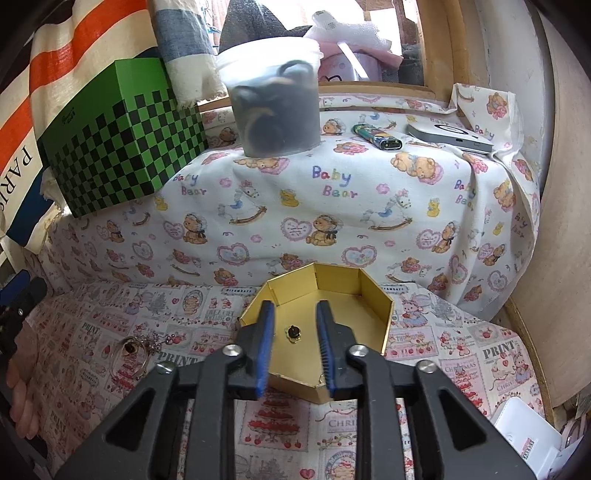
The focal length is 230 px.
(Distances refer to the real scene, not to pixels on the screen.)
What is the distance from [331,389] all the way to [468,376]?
0.616 feet

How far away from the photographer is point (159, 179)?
174 millimetres

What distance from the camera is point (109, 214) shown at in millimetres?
208

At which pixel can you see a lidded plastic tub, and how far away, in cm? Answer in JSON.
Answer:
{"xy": [273, 96], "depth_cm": 15.0}

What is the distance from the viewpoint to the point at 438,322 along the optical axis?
0.197 m

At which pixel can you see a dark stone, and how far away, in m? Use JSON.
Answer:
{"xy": [293, 332], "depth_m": 0.201}

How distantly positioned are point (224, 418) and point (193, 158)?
0.261 meters

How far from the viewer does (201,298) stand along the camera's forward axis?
254 mm

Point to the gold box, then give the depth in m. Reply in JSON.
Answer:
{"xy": [365, 306], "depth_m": 0.211}

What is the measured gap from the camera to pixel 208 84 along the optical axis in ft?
0.568

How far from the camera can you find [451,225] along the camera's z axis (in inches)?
7.45

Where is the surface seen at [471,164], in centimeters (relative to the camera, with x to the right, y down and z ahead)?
(15.7, -7.6, 14.7)

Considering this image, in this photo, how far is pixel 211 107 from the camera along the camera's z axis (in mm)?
251

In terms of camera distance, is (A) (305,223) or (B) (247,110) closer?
(B) (247,110)

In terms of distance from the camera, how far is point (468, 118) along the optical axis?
0.191 meters

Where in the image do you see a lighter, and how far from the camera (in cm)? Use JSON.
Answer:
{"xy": [376, 136], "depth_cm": 17.8}

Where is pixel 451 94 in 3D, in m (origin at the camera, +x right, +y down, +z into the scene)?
(0.230, -0.229, 0.217)

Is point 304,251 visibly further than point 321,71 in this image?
No

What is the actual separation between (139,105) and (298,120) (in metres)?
0.142

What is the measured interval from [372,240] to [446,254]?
91 millimetres

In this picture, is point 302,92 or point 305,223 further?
point 305,223
